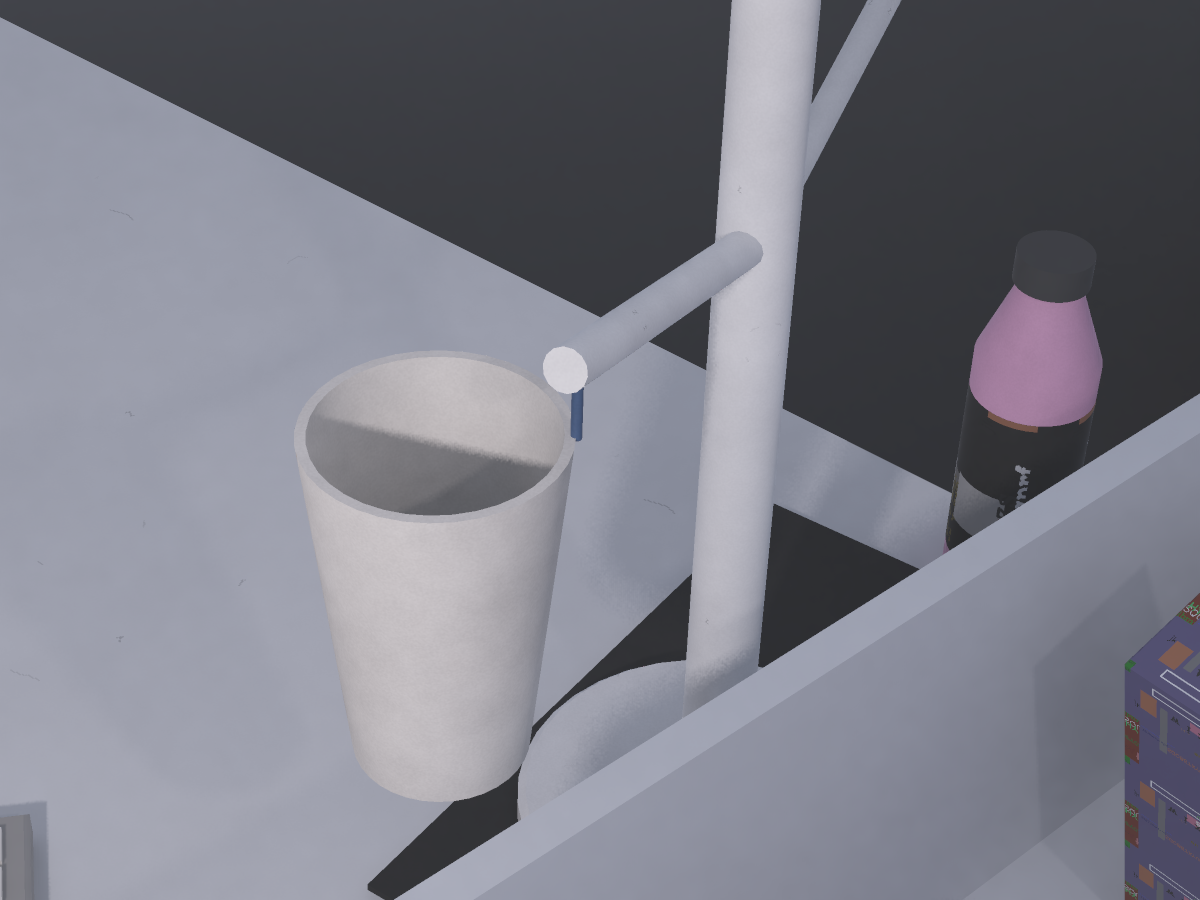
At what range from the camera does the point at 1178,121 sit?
2700 mm

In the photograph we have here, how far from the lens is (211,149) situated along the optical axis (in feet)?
4.112

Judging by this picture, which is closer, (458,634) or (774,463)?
(458,634)

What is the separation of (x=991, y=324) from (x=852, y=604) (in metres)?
0.134

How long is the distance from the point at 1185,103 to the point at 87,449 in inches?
76.50

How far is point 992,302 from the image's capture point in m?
2.405

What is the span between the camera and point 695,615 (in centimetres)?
81.9

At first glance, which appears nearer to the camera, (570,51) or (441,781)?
(441,781)

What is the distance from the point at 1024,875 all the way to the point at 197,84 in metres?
2.017

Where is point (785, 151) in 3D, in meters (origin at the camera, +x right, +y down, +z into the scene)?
(0.054, -0.087, 0.699)

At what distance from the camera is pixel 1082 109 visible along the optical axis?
106.88 inches

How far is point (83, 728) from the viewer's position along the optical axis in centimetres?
91.8

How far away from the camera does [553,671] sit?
0.950m

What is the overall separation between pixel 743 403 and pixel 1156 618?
195mm

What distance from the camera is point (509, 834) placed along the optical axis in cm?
64.9

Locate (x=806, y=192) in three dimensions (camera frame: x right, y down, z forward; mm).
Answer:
(221, -275, 2559)

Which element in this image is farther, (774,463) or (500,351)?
(500,351)

